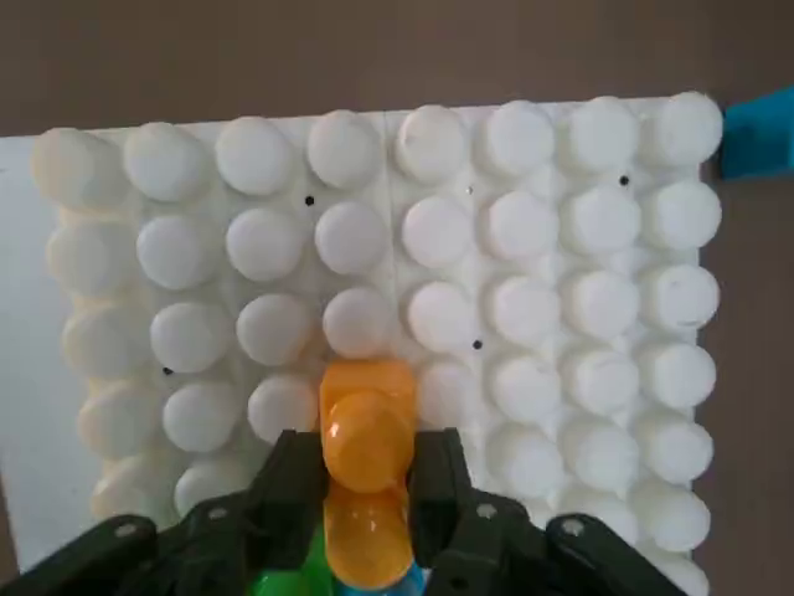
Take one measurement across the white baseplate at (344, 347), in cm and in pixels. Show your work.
Actual span ≈ 24.5 cm
Endpoints: (63, 351), (698, 343)
Span in the image = √((698 - 63)² + (351 - 343)²) = 635 px
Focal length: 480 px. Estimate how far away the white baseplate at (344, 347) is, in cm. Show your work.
Depth = focal length · actual span / span in the image = 480 · 24.5 / 635 = 18.5 cm
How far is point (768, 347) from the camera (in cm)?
22.9
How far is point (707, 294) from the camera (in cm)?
18.3
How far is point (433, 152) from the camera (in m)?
0.17
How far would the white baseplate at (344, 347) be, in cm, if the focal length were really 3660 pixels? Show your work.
Depth = focal length · actual span / span in the image = 3660 · 24.5 / 635 = 141.2 cm
